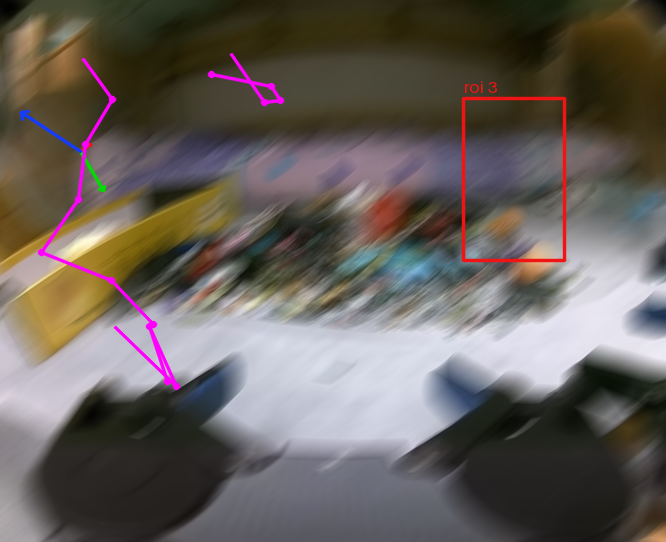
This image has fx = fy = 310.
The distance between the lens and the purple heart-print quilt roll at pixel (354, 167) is 69.0 cm.
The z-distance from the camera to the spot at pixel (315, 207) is 44.2 cm.
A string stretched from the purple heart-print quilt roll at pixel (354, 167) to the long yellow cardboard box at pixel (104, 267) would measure 56.5 cm.
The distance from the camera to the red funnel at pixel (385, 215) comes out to 40.1 cm.
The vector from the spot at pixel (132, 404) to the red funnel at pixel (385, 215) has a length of 37.3 cm.
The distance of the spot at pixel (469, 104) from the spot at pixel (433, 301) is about 153.4 cm.
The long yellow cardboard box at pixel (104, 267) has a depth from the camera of 34.4 cm.
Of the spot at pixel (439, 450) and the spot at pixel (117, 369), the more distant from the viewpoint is the spot at pixel (117, 369).
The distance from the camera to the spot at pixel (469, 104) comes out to 132.5 cm.
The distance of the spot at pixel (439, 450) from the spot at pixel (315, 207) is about 41.6 cm.
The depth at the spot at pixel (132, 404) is 8.0 cm.
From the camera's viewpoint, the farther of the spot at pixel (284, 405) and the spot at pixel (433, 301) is the spot at pixel (433, 301).
